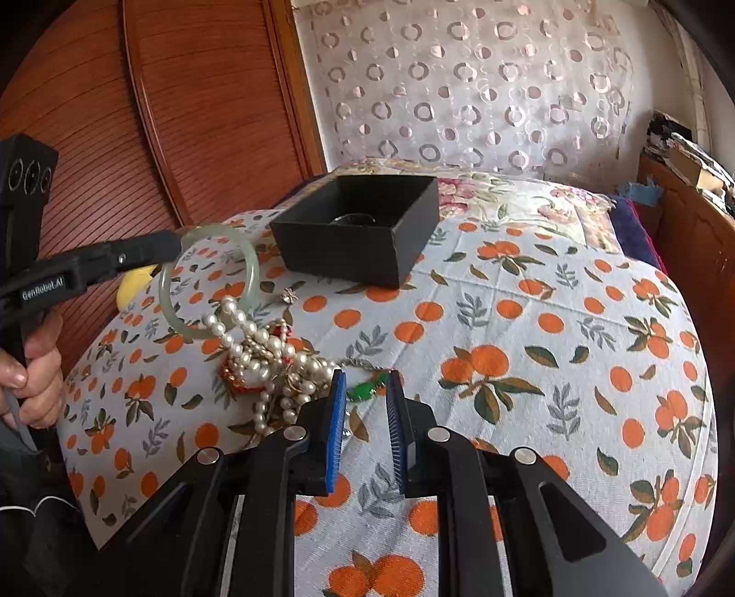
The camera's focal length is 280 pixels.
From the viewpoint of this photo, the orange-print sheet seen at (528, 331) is 17.8 cm away.
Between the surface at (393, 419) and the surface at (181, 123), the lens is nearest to the surface at (393, 419).
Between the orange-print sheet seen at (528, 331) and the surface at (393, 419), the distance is 14.0 cm.
